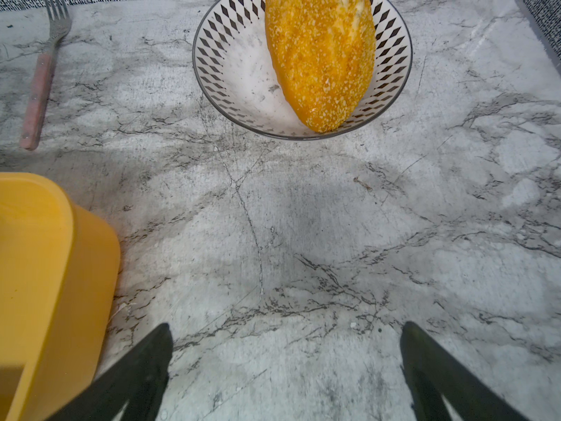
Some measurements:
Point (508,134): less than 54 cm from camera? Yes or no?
Yes.
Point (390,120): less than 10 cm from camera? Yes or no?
No.
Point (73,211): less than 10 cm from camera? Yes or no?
No.
